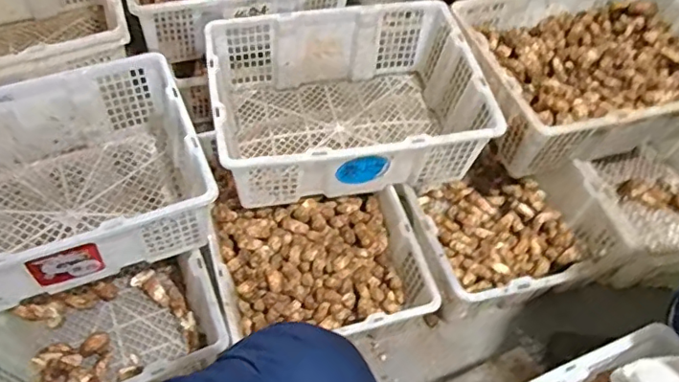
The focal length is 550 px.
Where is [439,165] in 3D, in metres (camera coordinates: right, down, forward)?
(0.179, -0.047, 1.025)

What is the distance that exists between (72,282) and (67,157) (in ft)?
1.031

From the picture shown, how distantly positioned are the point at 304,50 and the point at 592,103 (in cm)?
56.8

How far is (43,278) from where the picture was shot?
0.827 meters

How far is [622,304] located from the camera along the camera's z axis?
116.8cm

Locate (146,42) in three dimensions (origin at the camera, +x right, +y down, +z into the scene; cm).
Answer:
(-40.3, -30.8, 111.9)

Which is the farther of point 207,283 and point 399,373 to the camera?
point 399,373

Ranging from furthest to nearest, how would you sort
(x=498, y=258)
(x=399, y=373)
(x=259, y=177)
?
(x=498, y=258) > (x=399, y=373) > (x=259, y=177)

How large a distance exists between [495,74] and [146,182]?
69.8cm

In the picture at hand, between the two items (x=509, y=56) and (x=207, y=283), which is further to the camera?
(x=509, y=56)

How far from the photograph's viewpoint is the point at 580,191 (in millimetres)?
1186

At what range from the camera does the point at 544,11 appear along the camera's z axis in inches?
49.49

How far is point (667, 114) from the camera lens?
1.072 meters

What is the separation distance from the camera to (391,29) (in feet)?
3.900

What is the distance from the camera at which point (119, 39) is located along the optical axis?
1016 mm

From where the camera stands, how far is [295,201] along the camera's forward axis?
3.398 feet

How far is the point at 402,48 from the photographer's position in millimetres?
1228

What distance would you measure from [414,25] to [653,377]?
79.8 cm

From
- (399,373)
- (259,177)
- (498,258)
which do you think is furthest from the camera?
(498,258)

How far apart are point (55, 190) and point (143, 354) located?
1.173 feet

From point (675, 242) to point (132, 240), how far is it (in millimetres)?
1158

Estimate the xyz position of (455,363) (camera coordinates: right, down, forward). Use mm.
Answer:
(217, 327, 1054)

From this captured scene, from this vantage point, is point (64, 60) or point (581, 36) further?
point (581, 36)
